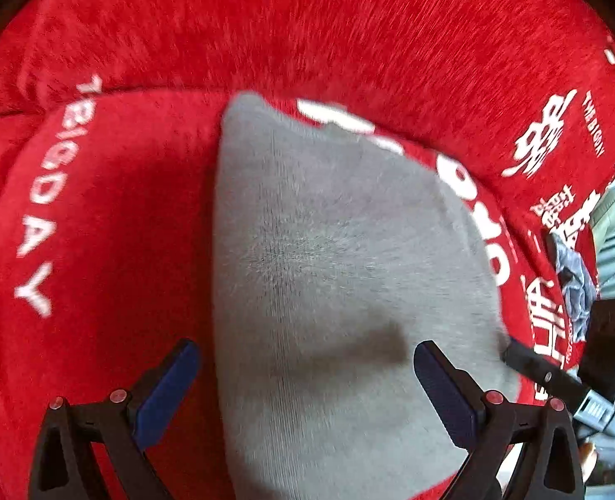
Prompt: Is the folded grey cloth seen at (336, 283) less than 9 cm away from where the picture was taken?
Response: No.

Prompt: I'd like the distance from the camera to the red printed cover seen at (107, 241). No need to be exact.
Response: 11 cm.

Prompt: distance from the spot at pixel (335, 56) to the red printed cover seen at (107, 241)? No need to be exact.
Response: 20 cm.

